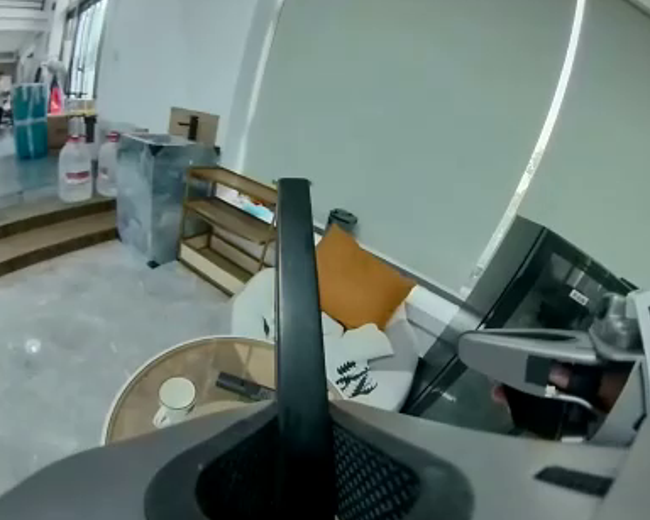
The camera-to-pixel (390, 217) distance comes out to 1.52 meters.
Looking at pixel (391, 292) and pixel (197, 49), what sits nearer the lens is pixel (391, 292).
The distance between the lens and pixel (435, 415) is 0.82 meters.
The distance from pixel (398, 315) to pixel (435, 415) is 0.53 meters.
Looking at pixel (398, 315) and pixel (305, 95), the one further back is pixel (305, 95).
